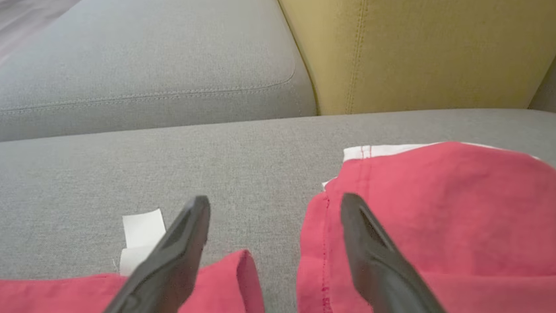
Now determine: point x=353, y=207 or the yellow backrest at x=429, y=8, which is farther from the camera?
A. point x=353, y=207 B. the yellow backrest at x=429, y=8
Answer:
B
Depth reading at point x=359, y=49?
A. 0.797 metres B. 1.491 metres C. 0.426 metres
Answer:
C
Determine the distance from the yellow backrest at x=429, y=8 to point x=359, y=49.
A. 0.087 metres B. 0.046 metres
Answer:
A
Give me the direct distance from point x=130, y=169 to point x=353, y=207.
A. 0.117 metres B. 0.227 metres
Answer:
B
